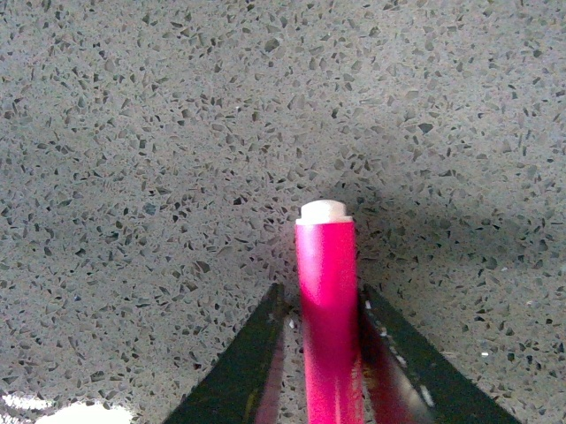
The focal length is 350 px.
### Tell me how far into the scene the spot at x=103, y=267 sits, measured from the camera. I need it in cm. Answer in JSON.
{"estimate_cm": 10.7}

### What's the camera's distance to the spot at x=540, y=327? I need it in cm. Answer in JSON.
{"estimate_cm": 9.9}

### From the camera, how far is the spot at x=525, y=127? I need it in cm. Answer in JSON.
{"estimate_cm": 9.9}

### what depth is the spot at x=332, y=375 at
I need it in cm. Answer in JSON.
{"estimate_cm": 8.6}

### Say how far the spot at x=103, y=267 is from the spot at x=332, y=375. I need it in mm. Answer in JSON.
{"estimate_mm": 74}

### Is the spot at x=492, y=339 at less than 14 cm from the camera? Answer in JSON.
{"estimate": true}

